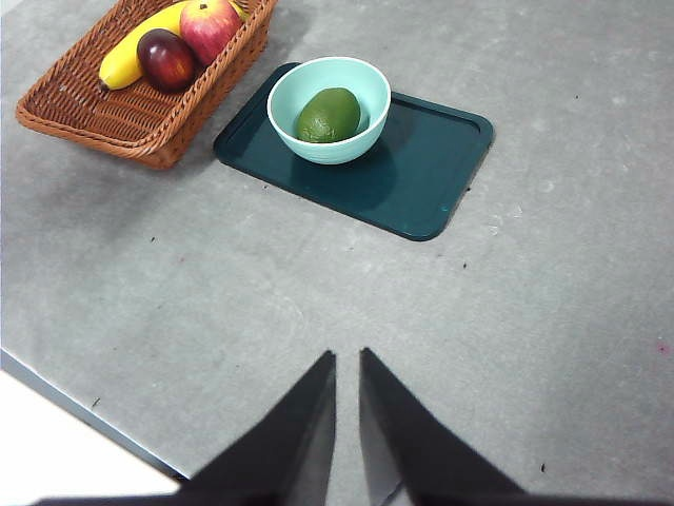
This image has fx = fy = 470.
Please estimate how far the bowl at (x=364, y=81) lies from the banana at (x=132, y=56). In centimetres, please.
27.2
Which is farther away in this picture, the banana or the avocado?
banana
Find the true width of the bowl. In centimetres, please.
11.7
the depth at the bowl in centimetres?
48.4
